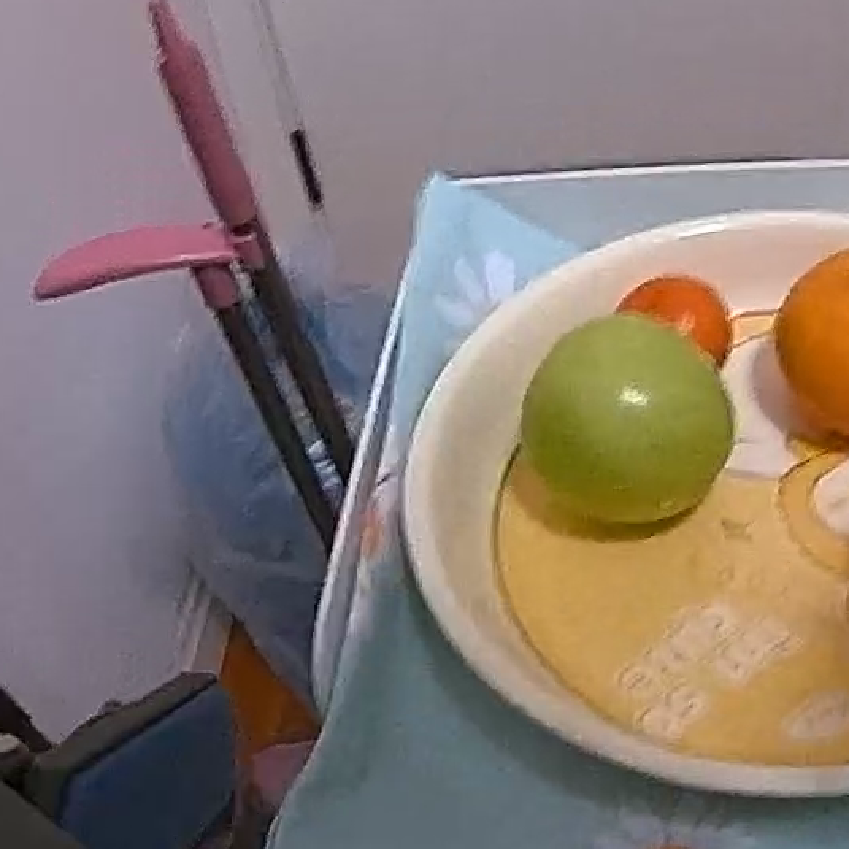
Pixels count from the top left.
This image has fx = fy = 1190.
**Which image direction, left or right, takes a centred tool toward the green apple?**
Right

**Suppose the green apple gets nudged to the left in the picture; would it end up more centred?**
Yes

